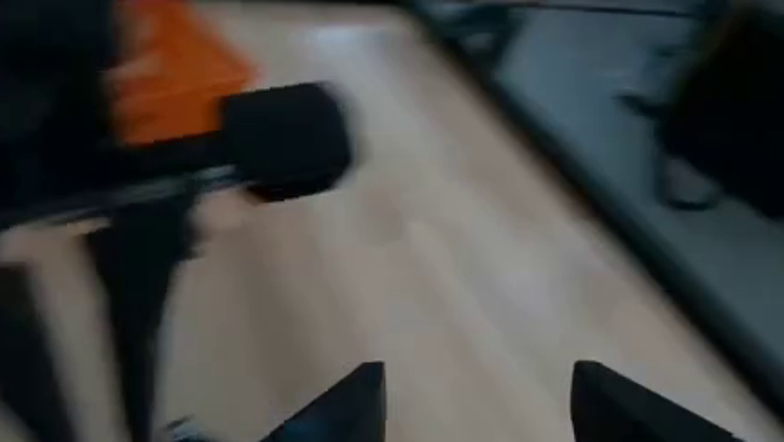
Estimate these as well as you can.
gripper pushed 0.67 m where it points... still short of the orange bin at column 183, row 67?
nope

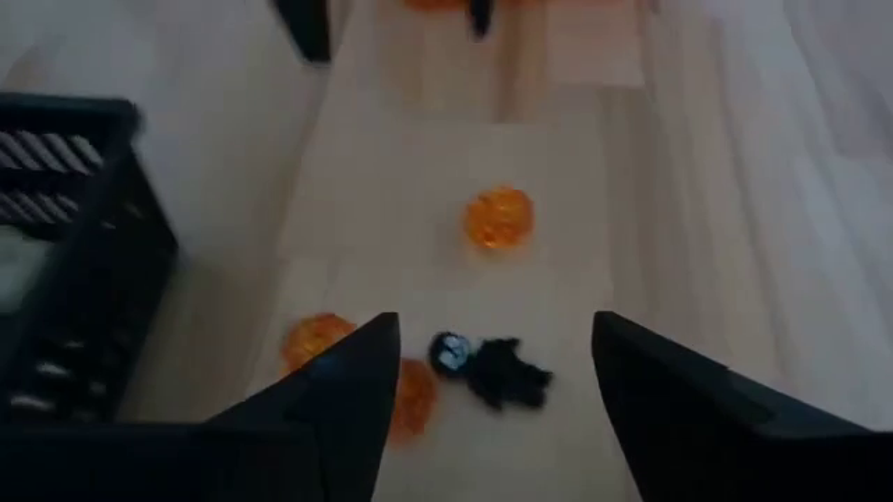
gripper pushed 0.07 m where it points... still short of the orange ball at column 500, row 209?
nope

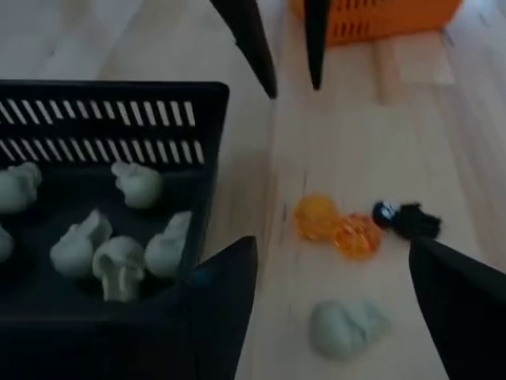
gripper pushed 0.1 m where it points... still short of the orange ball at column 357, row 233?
nope

